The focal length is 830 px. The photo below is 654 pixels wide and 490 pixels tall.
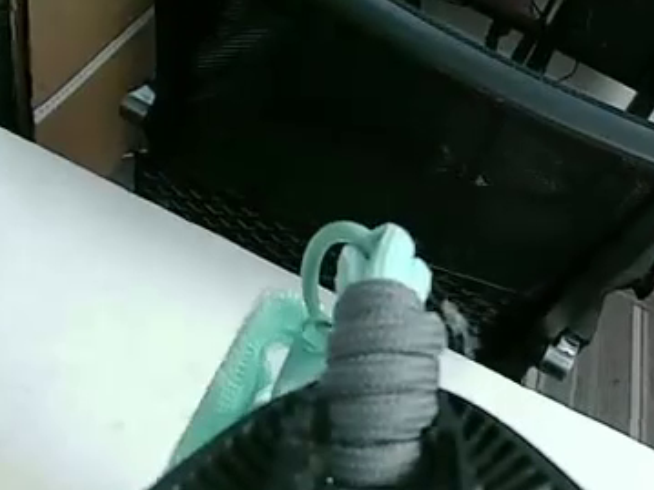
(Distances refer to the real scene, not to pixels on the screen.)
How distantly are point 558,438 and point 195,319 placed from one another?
0.849 ft

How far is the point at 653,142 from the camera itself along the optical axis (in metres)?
0.604

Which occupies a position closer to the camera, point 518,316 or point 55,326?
point 55,326

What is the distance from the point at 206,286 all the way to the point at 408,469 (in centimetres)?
45.6

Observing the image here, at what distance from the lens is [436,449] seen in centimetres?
12.0

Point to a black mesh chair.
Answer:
(408, 75)

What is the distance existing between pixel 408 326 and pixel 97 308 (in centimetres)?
42.5

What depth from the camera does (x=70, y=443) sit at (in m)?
0.450

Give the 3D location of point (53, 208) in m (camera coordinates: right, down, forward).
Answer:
(-0.185, -0.025, 0.576)

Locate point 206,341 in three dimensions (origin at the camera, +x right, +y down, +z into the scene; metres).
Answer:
(-0.076, 0.061, 0.530)

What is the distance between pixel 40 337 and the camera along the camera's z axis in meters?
0.496

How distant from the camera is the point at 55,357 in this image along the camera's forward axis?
48.8 centimetres

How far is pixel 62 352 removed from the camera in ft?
1.616

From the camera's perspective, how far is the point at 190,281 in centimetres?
56.5

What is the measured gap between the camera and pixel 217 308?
1.818ft

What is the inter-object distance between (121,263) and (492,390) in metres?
0.269
